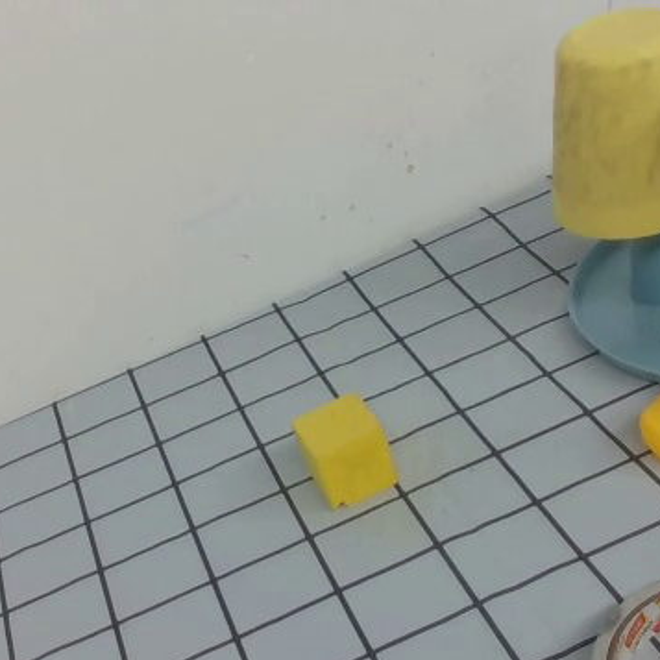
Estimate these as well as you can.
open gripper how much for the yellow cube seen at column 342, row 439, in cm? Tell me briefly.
For the yellow cube seen at column 342, row 439, the width is 3.6 centimeters.
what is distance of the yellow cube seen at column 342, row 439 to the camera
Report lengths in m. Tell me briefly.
From the lens, the yellow cube seen at column 342, row 439 is about 0.513 meters away.
